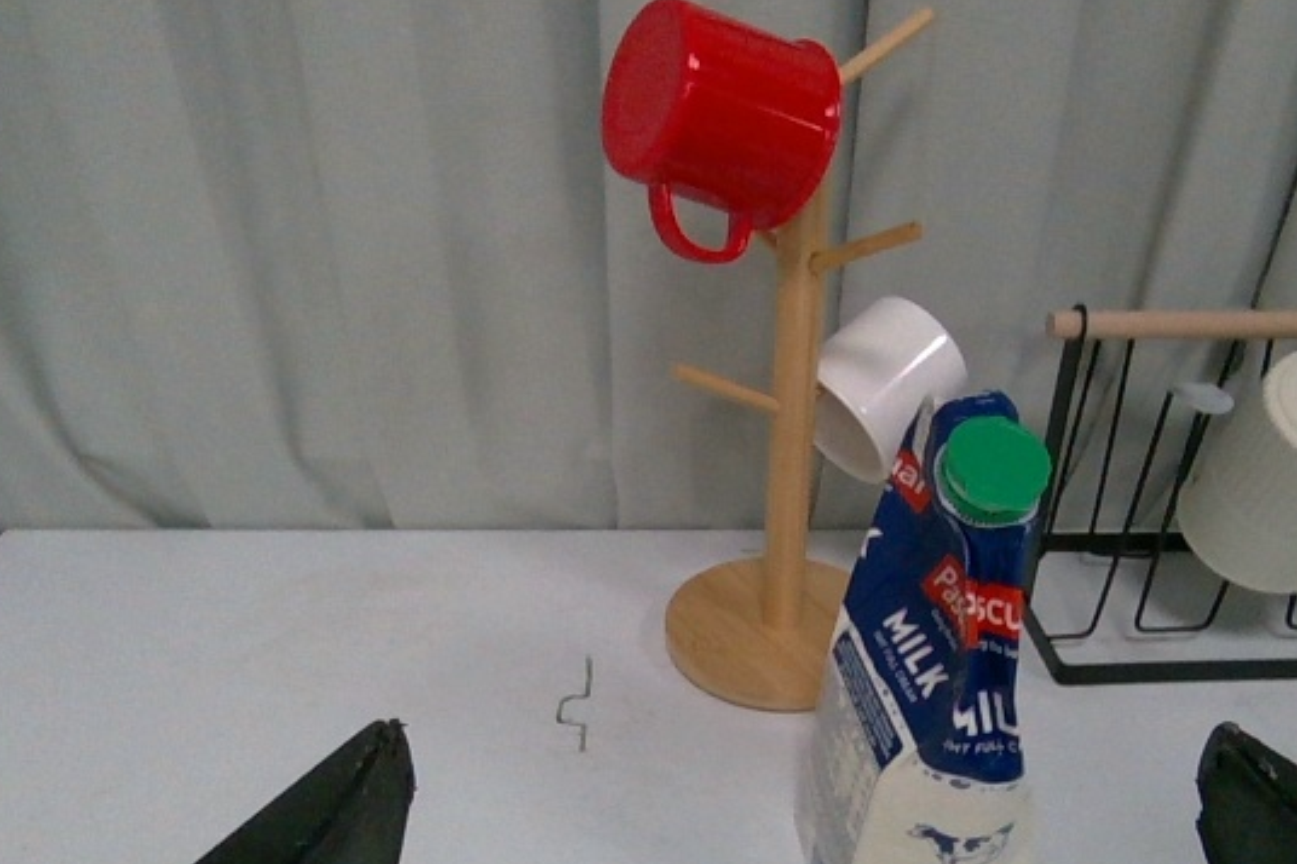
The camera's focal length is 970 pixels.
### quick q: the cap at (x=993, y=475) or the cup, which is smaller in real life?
the cap

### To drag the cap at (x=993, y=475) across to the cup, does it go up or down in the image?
up

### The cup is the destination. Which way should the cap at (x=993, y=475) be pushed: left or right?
left

